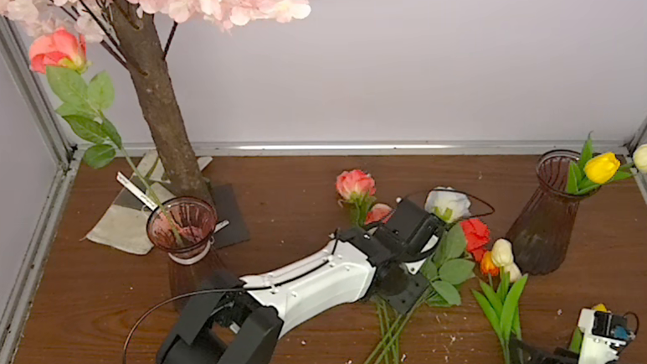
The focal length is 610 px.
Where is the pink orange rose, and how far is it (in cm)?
(83, 98), 78.7 cm
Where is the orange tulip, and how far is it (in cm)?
(488, 262), 101.6 cm
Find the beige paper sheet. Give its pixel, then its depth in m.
(120, 223), 1.120 m
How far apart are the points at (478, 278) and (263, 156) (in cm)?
50.7
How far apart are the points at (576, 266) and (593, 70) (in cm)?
36.2
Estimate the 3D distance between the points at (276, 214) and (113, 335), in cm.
35.7
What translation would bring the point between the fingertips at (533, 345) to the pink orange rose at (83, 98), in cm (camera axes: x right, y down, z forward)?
-60.9, -33.6, -7.1
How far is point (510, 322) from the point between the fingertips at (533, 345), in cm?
9.7
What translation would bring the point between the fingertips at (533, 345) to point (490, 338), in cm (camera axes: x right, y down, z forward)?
-2.8, 1.5, 11.1
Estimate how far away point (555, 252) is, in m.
1.000
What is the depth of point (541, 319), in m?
0.989
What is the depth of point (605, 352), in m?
0.749
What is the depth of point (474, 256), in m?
1.038
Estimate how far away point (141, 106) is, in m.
0.892
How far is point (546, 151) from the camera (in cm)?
92.8
